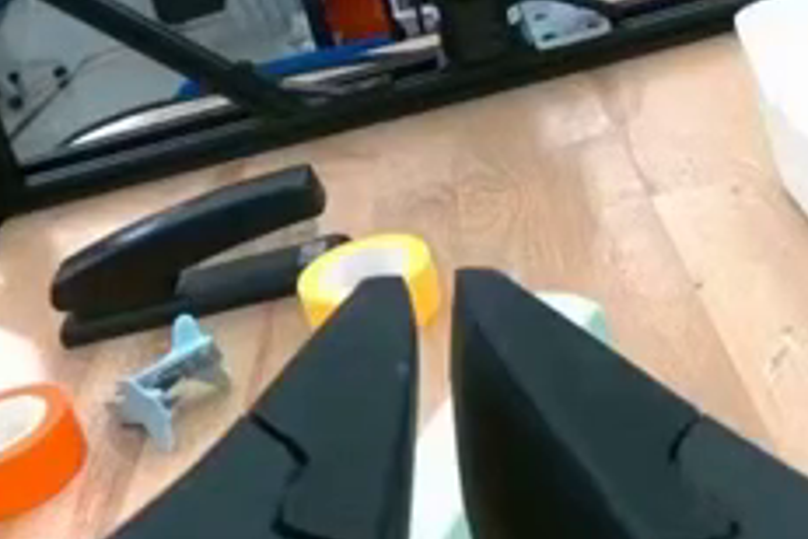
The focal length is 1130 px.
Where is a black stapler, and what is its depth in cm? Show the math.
Pixel: (138, 278)
Opposite edges: (178, 208), (209, 312)
Apparent size = sqrt((209 - 178)^2 + (312 - 208)^2) = 109 px
Real size ≈ 5.4 cm
Distance = focal length * real size / apparent size = 1130 * 5.4 / 109 = 56.0 cm
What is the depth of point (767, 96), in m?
0.485
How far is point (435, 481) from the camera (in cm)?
35.6
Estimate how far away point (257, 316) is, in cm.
55.1
